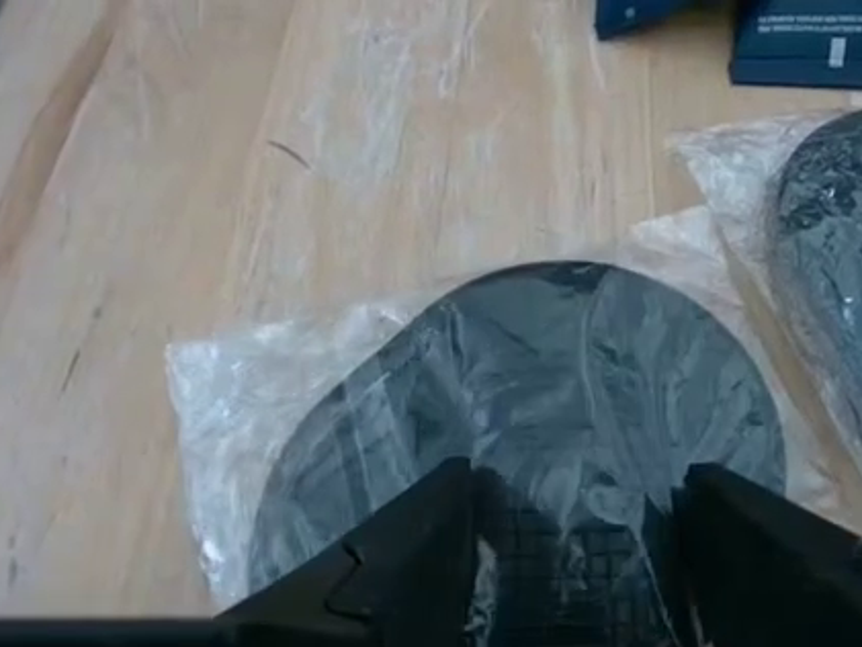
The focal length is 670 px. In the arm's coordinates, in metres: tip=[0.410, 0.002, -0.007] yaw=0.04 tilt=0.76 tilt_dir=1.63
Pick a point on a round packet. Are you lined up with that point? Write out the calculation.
Round packet: pixel (527, 443)
Spot straight below the gripper: (572, 485)
Error right in the picture ≈ -0.007 m
Error up in the picture ≈ 0.002 m
Picture right, in the arm's axes = (cos(yaw), sin(yaw)) = (cos(0.04), sin(0.04)) = (0.999, 0.040)
Picture up, in the arm's axes = (-sin(yaw), cos(yaw)) = (-0.040, 0.999)
Move = error right × picture right + error up × picture up = -0.007 × (0.999, 0.040) + 0.002 × (-0.040, 0.999) = (-0.007, 0.002) m
Target = tip + move = (0.410, 0.002) + (-0.007, 0.002) = (0.403, 0.004) m
Distance to move = √((-0.007)² + 0.002²) = 0.007 m
Lined up (within 0.02 m)? 0.007 < 0.02, so yes
